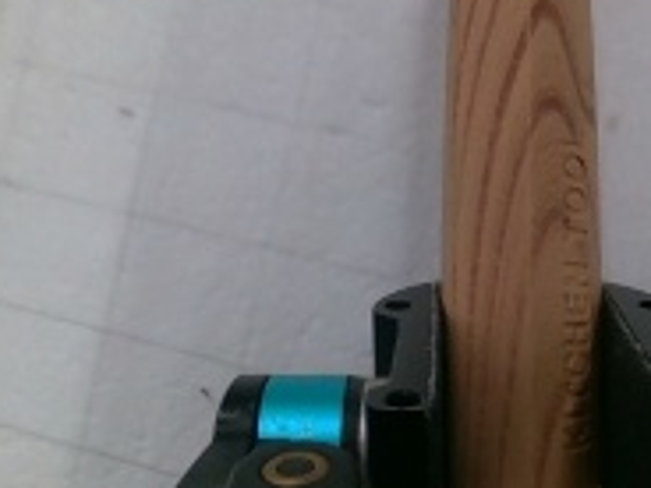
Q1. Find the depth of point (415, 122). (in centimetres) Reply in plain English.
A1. Point (415, 122) has a depth from the camera of 11.9 centimetres.

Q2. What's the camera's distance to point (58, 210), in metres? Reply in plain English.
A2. From the lens, point (58, 210) is about 0.133 metres away.

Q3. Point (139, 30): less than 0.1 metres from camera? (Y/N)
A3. N

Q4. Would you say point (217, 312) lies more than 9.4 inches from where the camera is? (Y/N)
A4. N

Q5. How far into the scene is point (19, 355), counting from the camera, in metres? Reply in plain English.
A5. Point (19, 355) has a depth from the camera of 0.133 metres.

